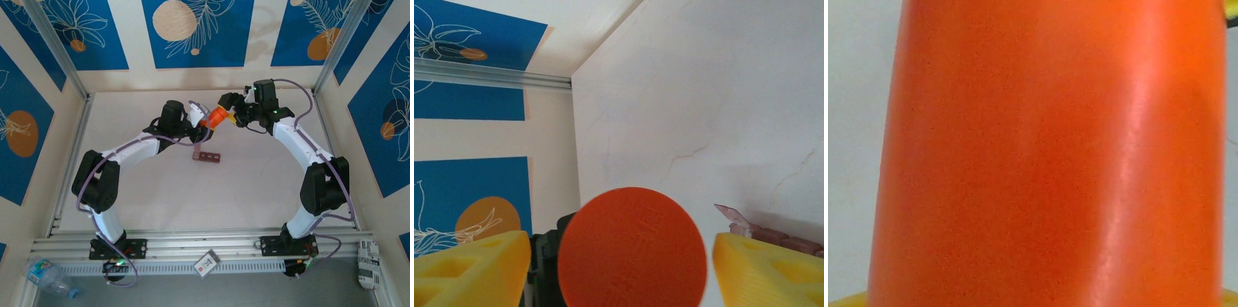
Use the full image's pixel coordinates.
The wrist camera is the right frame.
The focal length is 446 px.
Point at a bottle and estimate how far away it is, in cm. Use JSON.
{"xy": [1047, 151], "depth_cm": 5.5}
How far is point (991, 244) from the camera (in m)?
0.054
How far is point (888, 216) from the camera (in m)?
0.062
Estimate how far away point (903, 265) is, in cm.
5.8
